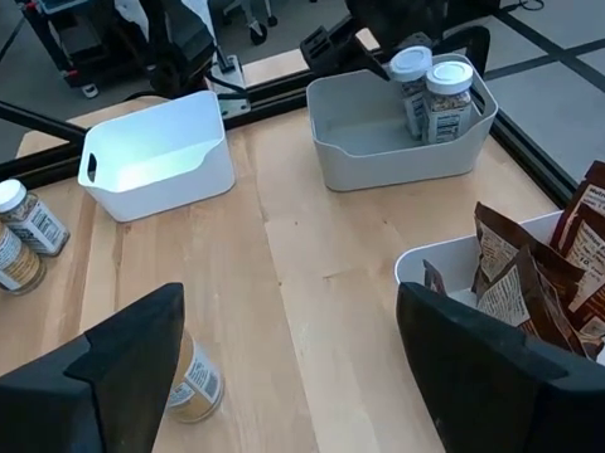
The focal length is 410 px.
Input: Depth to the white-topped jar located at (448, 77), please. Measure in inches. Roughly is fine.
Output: 17 in
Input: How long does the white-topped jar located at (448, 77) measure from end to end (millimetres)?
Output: 83 mm
